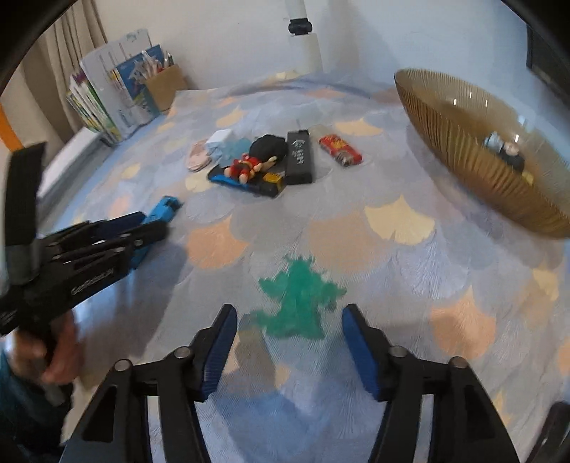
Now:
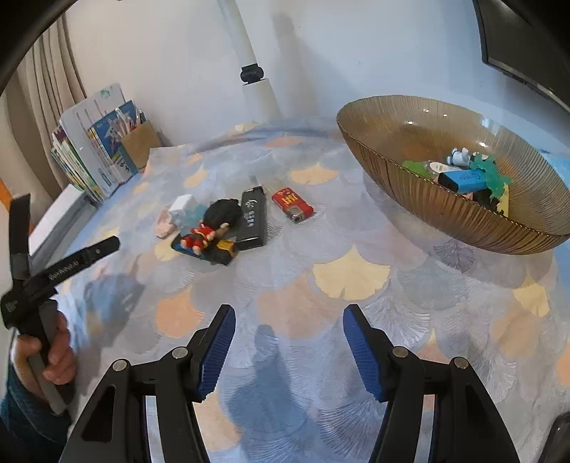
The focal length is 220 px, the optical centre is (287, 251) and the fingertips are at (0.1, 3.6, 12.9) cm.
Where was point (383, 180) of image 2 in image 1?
[438, 140]
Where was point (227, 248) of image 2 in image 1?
[275, 181]
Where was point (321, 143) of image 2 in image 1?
[364, 102]
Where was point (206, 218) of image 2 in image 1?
[253, 150]
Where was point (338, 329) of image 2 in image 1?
[390, 268]
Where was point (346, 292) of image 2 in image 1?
[396, 235]
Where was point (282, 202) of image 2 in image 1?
[331, 146]
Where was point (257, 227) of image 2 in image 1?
[307, 165]
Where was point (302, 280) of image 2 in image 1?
[354, 219]
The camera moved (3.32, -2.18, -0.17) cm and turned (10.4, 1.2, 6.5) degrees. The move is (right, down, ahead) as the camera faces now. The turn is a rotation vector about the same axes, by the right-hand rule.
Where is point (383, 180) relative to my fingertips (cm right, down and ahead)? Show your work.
Match in image 1: (438, 140)
Lens distortion: too large to triangulate
Estimated depth ≈ 13.2 cm
Right of the camera ≈ 6.4 cm
Down from the camera ≈ -4.7 cm
Offset = (right, down, depth) - fingertips = (6.4, -4.7, 13.2) - (0.1, 3.6, 12.9) = (6.3, -8.3, 0.3) cm
Between the fingers? no
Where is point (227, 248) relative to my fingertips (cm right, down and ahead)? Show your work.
Match in image 1: (275, 181)
Lens distortion: small
Without the rotation = (275, 181) rotated by (-10.4, -1.2, -6.5) degrees = (266, 225)
Disparity in x = 266 - 227 = 39 px
Pixels from centre = 266 - 287 = -21 px
Depth = (focal length × move right - pixels from centre × move ahead) / disparity = (220 × 3.32 - (-21) × (-0.17)) / 39 = (730.4 - 3.57) / 39 = 726.83 / 39 = 18.6 cm
Right of the camera = (x - centre x) × depth / focal length = (227 - 287) × 18.6 / 220 = -5.1 cm
Down from the camera = (y - centre y) × depth / focal length = (248 - 251) × 18.6 / 220 = -0.3 cm
Offset = (right, down, depth) - fingertips = (-5.1, -0.3, 18.6) - (0.1, 3.6, 12.9) = (-5.2, -3.9, 5.7) cm
Between the fingers? no
